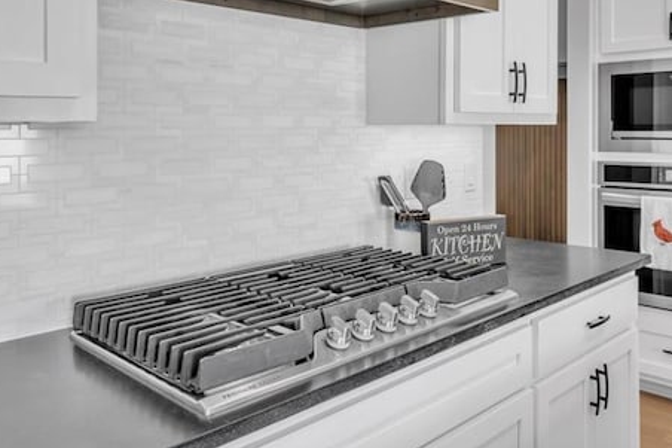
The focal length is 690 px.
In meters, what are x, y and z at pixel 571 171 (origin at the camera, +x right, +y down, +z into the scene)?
(1.25, -0.28, 3.59)

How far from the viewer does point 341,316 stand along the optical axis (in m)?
1.44

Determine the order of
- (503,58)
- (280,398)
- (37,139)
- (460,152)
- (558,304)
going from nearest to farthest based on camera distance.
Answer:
1. (280,398)
2. (37,139)
3. (558,304)
4. (503,58)
5. (460,152)

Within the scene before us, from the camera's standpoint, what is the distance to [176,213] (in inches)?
70.6

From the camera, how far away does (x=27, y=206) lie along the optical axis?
152cm

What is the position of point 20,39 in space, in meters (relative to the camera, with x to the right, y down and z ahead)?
(-0.52, -0.30, 1.14)

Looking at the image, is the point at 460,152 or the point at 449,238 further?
the point at 460,152

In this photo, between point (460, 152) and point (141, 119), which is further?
point (460, 152)

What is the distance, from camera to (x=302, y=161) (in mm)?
2121

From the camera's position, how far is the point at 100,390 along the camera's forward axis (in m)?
1.20

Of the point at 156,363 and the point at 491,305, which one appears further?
the point at 491,305

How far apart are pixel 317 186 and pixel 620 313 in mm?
1079

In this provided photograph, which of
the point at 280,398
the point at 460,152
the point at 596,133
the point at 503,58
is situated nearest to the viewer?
the point at 280,398

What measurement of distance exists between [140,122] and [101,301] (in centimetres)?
45

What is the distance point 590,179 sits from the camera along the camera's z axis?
139 inches

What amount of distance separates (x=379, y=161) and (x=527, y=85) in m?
0.58

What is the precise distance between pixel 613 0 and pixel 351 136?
1931mm

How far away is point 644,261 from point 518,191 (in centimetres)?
233

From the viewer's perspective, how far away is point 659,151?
3297mm

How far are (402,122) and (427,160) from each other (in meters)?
0.32

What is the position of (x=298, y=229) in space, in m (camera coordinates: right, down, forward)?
(-0.12, 0.02, 2.12)

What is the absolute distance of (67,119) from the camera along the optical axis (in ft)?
4.01

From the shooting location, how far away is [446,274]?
5.82ft
